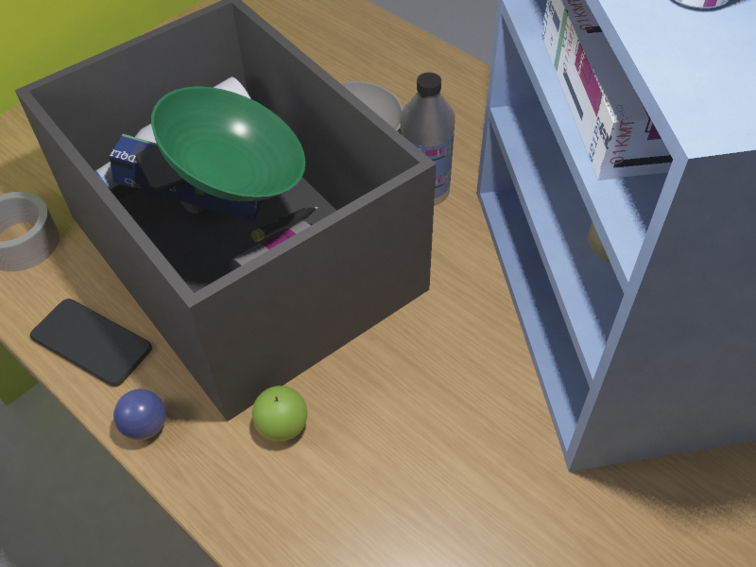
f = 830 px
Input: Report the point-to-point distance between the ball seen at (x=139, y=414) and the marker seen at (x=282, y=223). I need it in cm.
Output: 27.9 cm
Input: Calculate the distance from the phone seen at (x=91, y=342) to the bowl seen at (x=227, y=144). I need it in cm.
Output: 29.0 cm
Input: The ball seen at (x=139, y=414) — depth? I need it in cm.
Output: 89.1 cm
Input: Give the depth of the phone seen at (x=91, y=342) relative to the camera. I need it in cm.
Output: 100.2 cm
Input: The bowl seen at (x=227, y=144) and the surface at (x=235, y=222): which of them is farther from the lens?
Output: the surface at (x=235, y=222)
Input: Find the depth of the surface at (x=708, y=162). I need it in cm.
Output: 53.7 cm
